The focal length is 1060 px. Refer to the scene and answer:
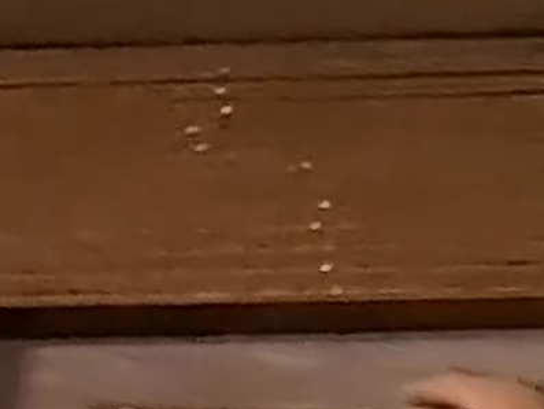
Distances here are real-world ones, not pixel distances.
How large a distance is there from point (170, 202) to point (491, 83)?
0.769 ft

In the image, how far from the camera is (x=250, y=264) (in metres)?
0.672

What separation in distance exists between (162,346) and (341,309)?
122 mm

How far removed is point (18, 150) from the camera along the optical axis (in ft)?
2.347

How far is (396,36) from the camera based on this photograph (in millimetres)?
763

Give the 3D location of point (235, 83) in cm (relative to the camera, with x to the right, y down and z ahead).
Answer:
(-2.6, -8.5, 74.2)

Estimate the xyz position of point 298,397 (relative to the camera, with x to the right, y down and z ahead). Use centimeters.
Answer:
(1.7, 12.5, 69.3)

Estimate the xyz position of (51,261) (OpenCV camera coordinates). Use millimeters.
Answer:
(-141, 36, 681)

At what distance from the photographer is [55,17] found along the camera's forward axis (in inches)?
29.18

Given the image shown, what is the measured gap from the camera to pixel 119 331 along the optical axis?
0.709 metres

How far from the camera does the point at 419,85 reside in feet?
2.411

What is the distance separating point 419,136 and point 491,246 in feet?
0.297

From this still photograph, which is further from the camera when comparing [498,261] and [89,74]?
[89,74]

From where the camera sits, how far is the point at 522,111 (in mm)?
711

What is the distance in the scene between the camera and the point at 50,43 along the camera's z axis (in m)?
0.757

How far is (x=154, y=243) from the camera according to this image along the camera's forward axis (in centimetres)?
68.5

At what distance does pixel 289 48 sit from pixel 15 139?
20.3cm

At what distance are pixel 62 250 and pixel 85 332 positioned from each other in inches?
2.38
